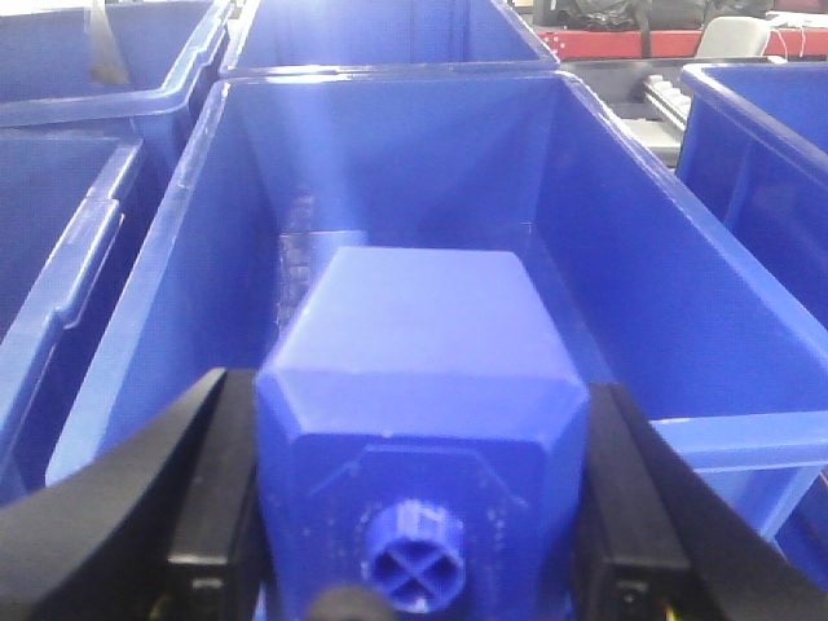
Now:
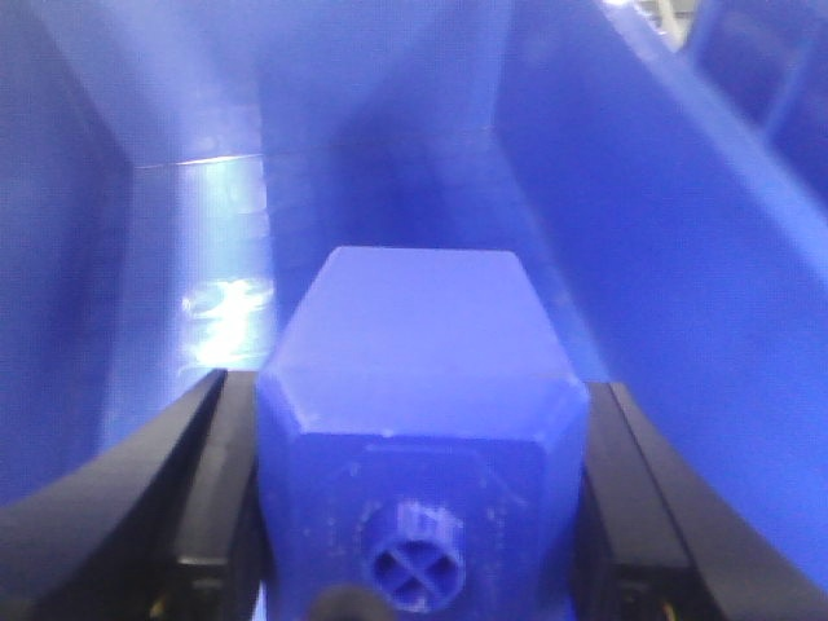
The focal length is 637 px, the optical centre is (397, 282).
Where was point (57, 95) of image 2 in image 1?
[246, 174]
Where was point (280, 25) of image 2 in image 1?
[394, 140]
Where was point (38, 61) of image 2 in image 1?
[240, 151]
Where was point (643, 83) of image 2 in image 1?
[625, 170]
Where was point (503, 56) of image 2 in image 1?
[544, 169]
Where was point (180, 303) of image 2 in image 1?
hidden
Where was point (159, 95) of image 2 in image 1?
[309, 180]
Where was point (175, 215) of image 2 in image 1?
[306, 261]
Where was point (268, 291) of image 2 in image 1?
hidden
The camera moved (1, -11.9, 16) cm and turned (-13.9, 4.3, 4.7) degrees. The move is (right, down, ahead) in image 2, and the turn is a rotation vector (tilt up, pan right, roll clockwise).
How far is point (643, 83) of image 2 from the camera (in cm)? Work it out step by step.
Match in image 1: (625, 170)
Lens distortion: small
With the camera's turn undone = (625, 170) rotated by (13.9, -4.3, -4.7) degrees = (571, -13)
Parallax in y = -13 - 83 = -96 px
Pixels from centre = -13 - 282 = -295 px
Depth = (focal length * move down - pixels from centre * move ahead) / parallax = (637 * (-11.9) - (-295) * 16) / (-96) = (-7580.3 - (-4720)) / (-96) = -2860.3 / (-96) = 29.8 cm
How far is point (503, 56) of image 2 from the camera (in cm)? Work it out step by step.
Match in image 1: (544, 169)
Lens distortion: small
With the camera's turn undone = (544, 169) rotated by (13.9, -4.3, -4.7) degrees = (487, -9)
Parallax in y = -9 - 56 = -65 px
Pixels from centre = -9 - 282 = -291 px
Depth = (focal length * move down - pixels from centre * move ahead) / parallax = (637 * (-11.9) - (-291) * 16) / (-65) = (-7580.3 - (-4656)) / (-65) = -2924.3 / (-65) = 45.0 cm
